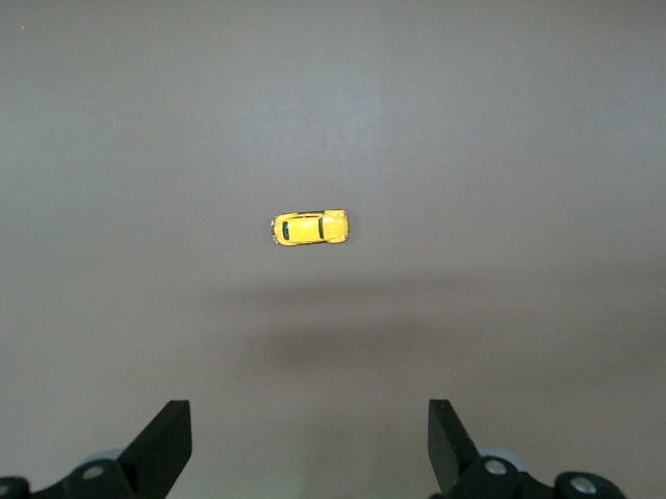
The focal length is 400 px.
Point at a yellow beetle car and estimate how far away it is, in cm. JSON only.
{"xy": [327, 226], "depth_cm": 56.8}
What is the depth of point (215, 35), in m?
0.551
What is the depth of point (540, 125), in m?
0.565
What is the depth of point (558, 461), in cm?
65.1
